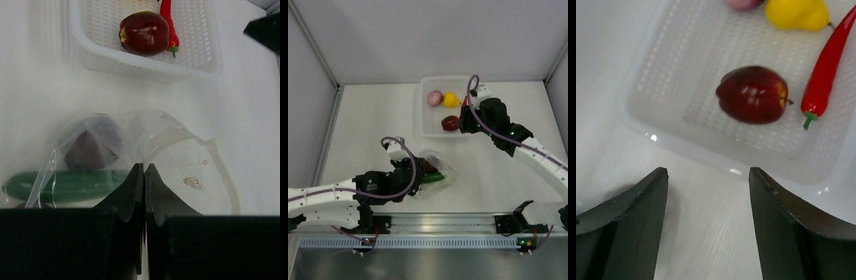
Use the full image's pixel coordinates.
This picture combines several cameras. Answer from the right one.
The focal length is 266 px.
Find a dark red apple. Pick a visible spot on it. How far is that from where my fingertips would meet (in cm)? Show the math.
Where the fingertips would meet: pixel (707, 172), depth ≈ 14.9 cm
Dark red apple: pixel (753, 95), depth ≈ 31.2 cm
Forward = object depth − fingertip depth = 31.2 − 14.9 = 16.3 cm
Right of the fingertips ≈ 4.9 cm
Down from the fingertips ≈ -6.9 cm
Straight-line distance = √(forward² + right² + down²) = √(16.3² + 4.9² + (-6.9)²) = 18.4 cm
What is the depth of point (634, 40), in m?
0.452
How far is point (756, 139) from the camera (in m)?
0.370
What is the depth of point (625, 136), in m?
0.418
